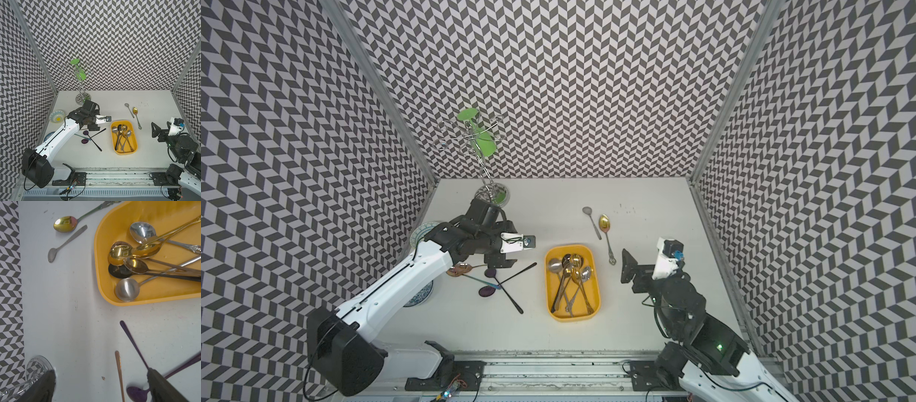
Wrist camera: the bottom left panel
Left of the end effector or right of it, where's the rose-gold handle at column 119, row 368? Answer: right
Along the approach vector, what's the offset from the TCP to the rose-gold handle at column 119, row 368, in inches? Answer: ~5.1 in
